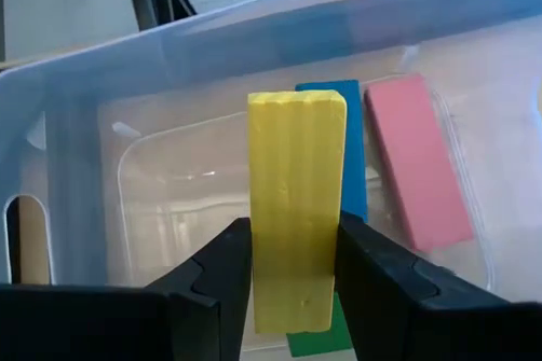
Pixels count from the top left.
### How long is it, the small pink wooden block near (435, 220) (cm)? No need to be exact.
8 centimeters.

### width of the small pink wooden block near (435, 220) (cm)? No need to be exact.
3 centimeters.

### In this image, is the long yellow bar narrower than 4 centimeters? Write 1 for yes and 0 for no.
1

